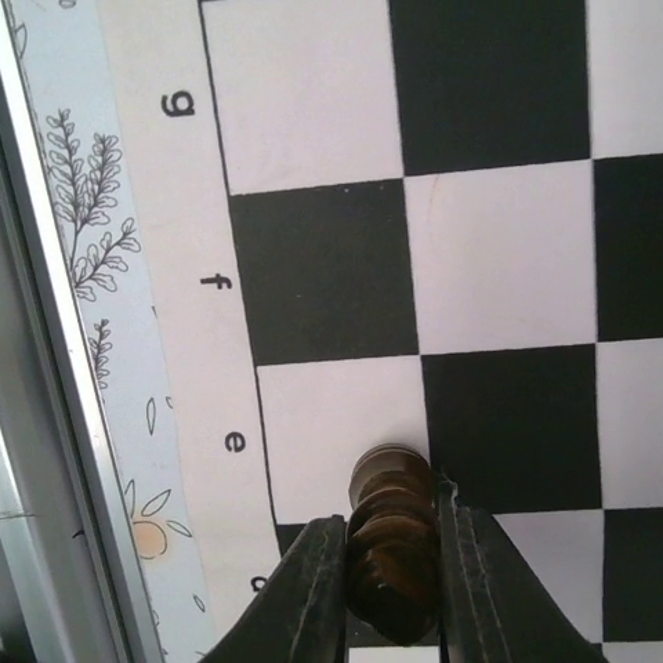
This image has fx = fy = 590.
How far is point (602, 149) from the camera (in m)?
0.115
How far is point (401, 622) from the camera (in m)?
0.066
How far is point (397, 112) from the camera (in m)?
0.117
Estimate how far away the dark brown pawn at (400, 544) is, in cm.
8.5
